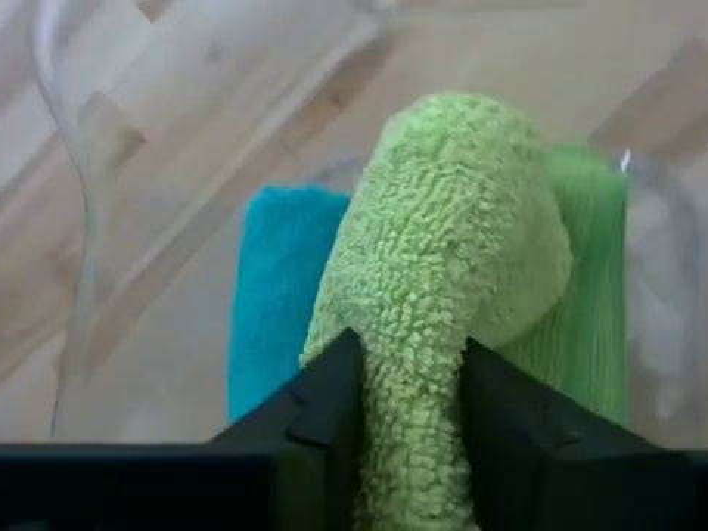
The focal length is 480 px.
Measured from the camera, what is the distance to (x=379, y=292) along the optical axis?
0.298 ft

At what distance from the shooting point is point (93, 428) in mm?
192

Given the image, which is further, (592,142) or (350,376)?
(592,142)

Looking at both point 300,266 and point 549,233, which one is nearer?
point 549,233

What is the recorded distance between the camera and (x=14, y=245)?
216 millimetres

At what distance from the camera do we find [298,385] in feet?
0.248

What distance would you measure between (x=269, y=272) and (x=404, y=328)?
58 millimetres

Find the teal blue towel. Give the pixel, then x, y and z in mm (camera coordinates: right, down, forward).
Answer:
(276, 288), at (-21, 6, 132)

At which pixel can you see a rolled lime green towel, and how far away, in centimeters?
(444, 250), 9.0 centimeters

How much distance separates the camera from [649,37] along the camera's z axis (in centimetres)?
16.5

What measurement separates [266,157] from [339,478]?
0.147 m

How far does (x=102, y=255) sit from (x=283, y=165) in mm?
87

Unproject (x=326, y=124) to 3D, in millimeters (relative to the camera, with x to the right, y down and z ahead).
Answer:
(-11, -56, 189)

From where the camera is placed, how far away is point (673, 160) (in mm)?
157

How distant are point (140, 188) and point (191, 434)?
0.340 feet

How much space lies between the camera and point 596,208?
124 mm

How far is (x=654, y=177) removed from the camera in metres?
0.158

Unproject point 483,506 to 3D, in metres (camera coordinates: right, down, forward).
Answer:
(0.022, 0.040, 0.078)

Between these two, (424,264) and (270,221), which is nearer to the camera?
(424,264)
